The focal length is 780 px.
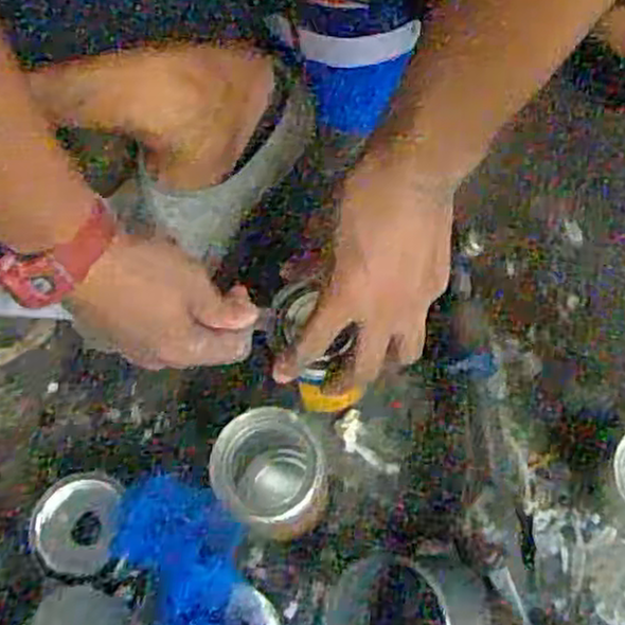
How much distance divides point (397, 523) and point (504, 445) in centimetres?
10.3

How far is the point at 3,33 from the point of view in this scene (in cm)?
38.5

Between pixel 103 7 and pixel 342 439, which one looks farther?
pixel 342 439

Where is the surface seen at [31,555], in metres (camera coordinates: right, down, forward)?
(-0.193, 0.166, 0.561)

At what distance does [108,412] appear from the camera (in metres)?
0.596

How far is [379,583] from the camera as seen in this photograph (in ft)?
2.004

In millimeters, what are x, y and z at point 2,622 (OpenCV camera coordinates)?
(-204, 203, 542)

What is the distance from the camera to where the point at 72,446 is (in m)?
0.592

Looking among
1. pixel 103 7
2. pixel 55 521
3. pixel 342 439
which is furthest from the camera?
pixel 342 439

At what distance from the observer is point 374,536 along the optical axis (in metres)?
0.619

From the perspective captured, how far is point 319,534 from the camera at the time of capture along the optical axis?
618 mm

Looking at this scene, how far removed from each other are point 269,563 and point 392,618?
10.0 centimetres

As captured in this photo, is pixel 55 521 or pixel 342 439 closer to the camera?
pixel 55 521

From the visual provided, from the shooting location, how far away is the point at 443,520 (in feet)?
2.020

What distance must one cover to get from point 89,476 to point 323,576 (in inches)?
7.51

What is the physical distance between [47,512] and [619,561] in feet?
1.385

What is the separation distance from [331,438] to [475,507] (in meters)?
0.123

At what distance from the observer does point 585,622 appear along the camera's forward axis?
58.9 centimetres

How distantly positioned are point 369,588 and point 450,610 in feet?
0.204

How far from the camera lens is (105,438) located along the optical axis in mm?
590

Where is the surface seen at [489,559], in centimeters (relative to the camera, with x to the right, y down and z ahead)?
(13.5, 18.5, 60.5)

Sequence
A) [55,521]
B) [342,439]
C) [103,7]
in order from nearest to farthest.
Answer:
1. [103,7]
2. [55,521]
3. [342,439]

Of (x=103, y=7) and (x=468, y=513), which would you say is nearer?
(x=103, y=7)
